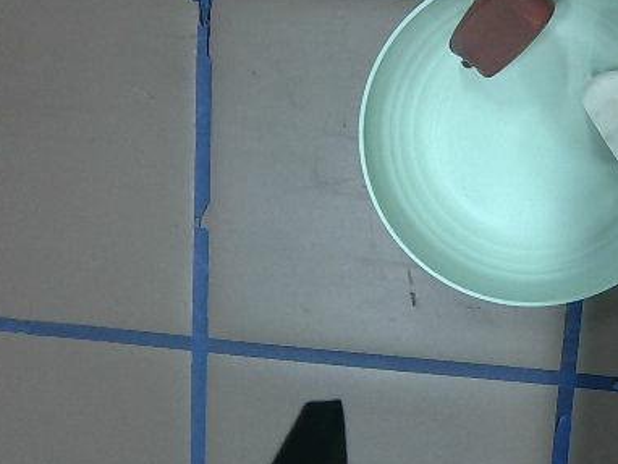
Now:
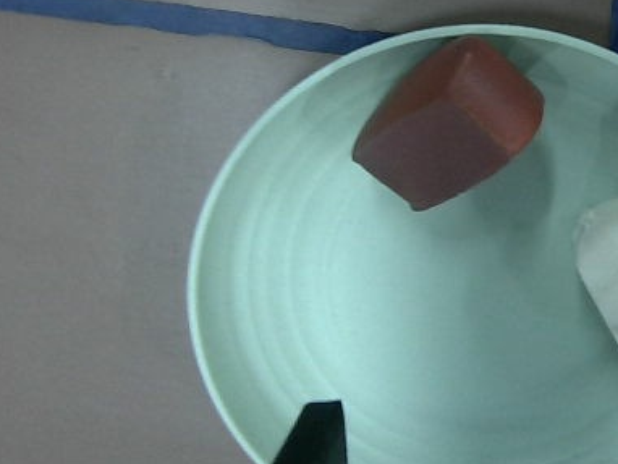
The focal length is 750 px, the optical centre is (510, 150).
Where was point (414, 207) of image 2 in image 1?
[486, 75]
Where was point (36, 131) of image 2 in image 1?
[263, 56]
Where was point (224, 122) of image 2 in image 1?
[371, 43]
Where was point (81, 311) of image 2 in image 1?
[285, 168]
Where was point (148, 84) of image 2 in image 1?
[328, 23]
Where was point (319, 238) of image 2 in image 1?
[429, 108]
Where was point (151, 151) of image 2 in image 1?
[329, 64]
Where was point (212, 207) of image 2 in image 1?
[371, 80]
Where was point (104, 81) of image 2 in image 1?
[303, 23]
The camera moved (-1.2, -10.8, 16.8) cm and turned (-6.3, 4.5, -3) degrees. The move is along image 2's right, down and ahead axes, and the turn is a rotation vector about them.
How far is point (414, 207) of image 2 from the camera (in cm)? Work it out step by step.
In image 1: (486, 75)
Lens distortion: small
With the camera's turn undone = (486, 75) rotated by (6.3, -4.5, 3) degrees = (432, -13)
Shift in y = -13 - 207 = -220 px
Pixels from centre = -13 - 150 = -163 px
Depth = (focal length * move down - pixels from centre * move ahead) / shift = (750 * (-10.8) - (-163) * 16.8) / (-220) = (-8100 - (-2738.4)) / (-220) = -5361.6 / (-220) = 24.4 cm
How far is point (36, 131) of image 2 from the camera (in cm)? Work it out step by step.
In image 1: (263, 56)
Lens distortion: small
With the camera's turn undone = (263, 56) rotated by (6.3, -4.5, 3) degrees = (197, -49)
Shift in y = -49 - 131 = -180 px
Pixels from centre = -49 - 150 = -199 px
Depth = (focal length * move down - pixels from centre * move ahead) / shift = (750 * (-10.8) - (-199) * 16.8) / (-180) = (-8100 - (-3343.2)) / (-180) = -4756.8 / (-180) = 26.4 cm
